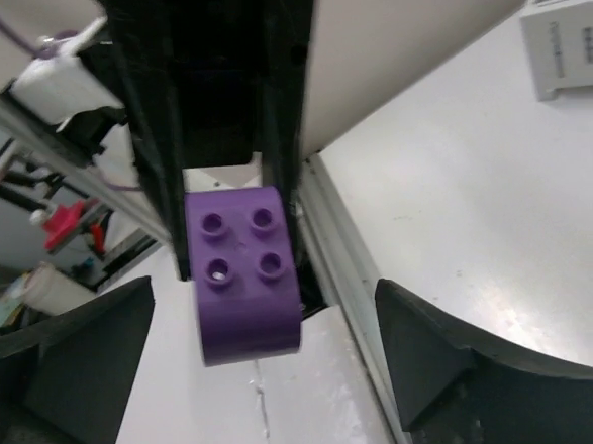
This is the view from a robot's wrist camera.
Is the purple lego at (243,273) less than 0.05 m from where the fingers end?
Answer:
yep
